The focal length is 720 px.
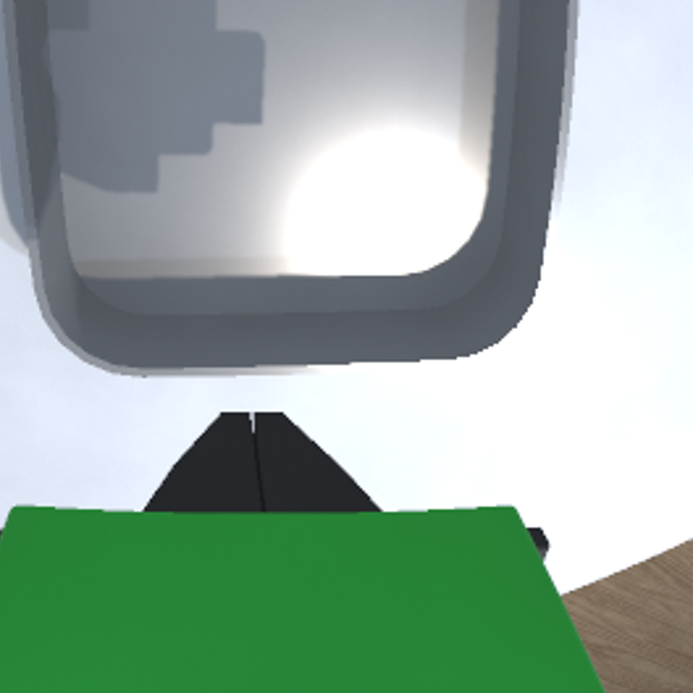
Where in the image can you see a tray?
[290,87]

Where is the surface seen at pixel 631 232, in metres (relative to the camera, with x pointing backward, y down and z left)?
(-0.255, -0.040, -0.107)

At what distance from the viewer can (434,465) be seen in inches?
11.53

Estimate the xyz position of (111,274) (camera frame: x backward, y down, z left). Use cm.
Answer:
(-22.9, -2.4, 7.7)

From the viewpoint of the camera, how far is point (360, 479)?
290 mm

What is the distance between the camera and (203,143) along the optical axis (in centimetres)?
21.2

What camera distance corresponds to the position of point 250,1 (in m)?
0.193

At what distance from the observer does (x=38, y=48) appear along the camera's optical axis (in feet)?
0.580

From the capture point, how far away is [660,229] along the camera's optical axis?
0.256m

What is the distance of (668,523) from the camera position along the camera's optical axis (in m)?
0.339

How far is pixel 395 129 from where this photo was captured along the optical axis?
0.220m
